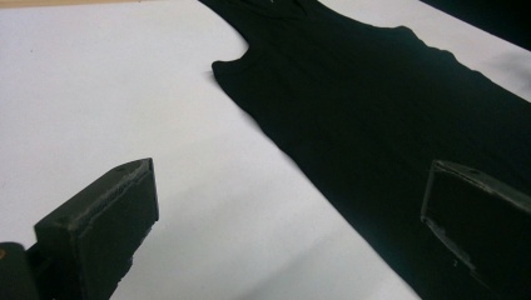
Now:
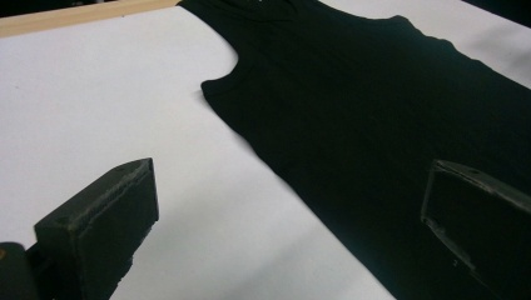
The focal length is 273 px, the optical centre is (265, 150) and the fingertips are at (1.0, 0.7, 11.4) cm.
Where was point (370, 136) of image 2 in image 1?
[373, 125]
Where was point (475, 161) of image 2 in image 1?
[475, 160]
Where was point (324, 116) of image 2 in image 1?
[330, 104]
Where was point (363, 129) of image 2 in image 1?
[367, 118]
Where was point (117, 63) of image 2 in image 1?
[130, 39]
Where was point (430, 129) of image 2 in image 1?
[431, 125]
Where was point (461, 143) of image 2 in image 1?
[461, 140]
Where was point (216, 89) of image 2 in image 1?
[226, 70]
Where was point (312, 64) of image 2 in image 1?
[320, 59]
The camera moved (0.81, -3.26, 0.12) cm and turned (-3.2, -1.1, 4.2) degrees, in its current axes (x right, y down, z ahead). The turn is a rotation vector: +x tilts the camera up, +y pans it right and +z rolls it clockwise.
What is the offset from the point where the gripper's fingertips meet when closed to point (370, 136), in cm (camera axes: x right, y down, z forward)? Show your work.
In image 1: (373, 125)
Lens distortion: small
Corrected for the turn = (373, 125) rotated by (3.2, 1.1, -4.2) degrees = (377, 101)
Disparity in y = 101 − 136 = -35 px
Pixels from centre = 101 − 150 = -49 px
Depth = (focal length × move down − pixels from centre × move ahead) ÷ disparity = (273 × (-3.26) − (-49) × 0.12) ÷ (-35) = (-889.98 − (-5.88)) ÷ (-35) = -884.1 ÷ (-35) = 25.3 cm
Right of the camera = (x − centre x) × depth ÷ focal length = (370 − 265) × 25.3 ÷ 273 = 9.7 cm
Down from the camera = (y − centre y) × depth ÷ focal length = (136 − 150) × 25.3 ÷ 273 = -1.3 cm
Offset = (right, down, depth) − fingertips = (9.7, -1.3, 25.3) − (1.0, 0.7, 11.4) = (8.7, -2.0, 13.9) cm
Between the fingers? no
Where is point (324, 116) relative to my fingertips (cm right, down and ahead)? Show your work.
In image 1: (330, 104)
Lens distortion: small
Corrected for the turn = (330, 104) rotated by (3.2, 1.1, -4.2) degrees = (332, 83)
Disparity in y = 83 − 116 = -33 px
Pixels from centre = 83 − 150 = -67 px
Depth = (focal length × move down − pixels from centre × move ahead) ÷ disparity = (273 × (-3.26) − (-67) × 0.12) ÷ (-33) = (-889.98 − (-8.04)) ÷ (-33) = -881.94 ÷ (-33) = 26.7 cm
Right of the camera = (x − centre x) × depth ÷ focal length = (324 − 265) × 26.7 ÷ 273 = 5.8 cm
Down from the camera = (y − centre y) × depth ÷ focal length = (116 − 150) × 26.7 ÷ 273 = -3.3 cm
Offset = (right, down, depth) − fingertips = (5.8, -3.3, 26.7) − (1.0, 0.7, 11.4) = (4.8, -4.0, 15.3) cm
Between the fingers? no
